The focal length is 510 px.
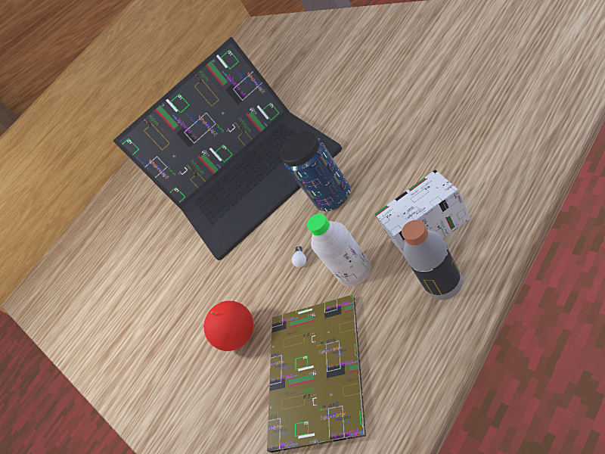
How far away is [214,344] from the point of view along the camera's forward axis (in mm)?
801

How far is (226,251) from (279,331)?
0.242 metres

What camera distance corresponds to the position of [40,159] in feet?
4.236

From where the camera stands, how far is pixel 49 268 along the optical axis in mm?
1295

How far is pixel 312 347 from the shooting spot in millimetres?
756

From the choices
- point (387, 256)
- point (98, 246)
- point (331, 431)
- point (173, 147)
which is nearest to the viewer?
point (331, 431)

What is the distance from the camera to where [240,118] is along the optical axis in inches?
44.44

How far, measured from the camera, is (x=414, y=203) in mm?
743

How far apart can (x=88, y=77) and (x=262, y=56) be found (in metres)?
0.462

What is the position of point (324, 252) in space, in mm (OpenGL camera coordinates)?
(31, -37, -738)

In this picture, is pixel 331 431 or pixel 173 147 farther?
pixel 173 147

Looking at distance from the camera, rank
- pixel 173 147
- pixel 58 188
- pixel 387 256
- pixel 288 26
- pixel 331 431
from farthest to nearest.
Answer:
pixel 288 26 → pixel 58 188 → pixel 173 147 → pixel 387 256 → pixel 331 431

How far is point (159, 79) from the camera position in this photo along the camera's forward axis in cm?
147.0

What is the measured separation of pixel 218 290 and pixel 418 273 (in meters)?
0.414

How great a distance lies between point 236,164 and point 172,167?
14.0 centimetres

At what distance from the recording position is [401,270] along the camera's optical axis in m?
0.773

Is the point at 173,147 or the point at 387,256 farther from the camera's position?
the point at 173,147

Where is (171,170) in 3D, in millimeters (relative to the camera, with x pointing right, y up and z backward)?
(-286, 123, -1111)

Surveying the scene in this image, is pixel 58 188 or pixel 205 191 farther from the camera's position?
pixel 58 188

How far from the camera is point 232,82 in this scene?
3.614ft

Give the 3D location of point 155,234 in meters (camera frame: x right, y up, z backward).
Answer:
(-0.333, -0.018, -1.152)

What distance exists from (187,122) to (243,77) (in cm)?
15.8

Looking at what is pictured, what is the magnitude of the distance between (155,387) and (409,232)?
52.9 cm
